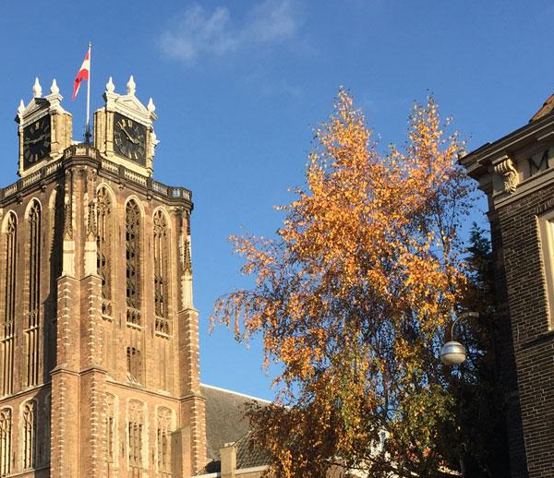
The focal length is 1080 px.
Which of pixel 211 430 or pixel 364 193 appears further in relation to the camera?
pixel 211 430

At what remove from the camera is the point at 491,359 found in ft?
66.0

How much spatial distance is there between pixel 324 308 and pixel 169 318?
2248 inches

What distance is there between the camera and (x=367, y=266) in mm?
20785

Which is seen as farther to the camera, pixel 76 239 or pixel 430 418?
pixel 76 239

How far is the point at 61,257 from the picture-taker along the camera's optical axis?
75964mm

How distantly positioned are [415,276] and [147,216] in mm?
61725

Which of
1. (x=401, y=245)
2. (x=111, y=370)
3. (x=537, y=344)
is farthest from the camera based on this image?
(x=111, y=370)

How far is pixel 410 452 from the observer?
19922 millimetres

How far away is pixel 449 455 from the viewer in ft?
63.5

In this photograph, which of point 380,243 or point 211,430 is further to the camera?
point 211,430

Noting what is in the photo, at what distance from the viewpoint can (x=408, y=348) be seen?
776 inches

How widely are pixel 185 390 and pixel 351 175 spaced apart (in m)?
54.4

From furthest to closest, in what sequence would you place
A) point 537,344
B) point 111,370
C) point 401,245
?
1. point 111,370
2. point 401,245
3. point 537,344

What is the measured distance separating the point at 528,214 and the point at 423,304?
268cm

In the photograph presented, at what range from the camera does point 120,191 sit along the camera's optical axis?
79270mm

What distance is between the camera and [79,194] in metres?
75.8

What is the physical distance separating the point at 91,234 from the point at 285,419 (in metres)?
55.3

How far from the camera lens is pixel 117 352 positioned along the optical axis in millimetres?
72344

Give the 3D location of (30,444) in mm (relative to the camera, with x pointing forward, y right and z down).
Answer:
(71300, -16298, 13565)

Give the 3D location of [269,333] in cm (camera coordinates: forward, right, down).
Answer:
(2163, -16, 190)

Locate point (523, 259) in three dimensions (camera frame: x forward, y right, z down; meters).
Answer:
(17.74, 4.07, 0.34)

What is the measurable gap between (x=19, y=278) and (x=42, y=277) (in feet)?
8.31
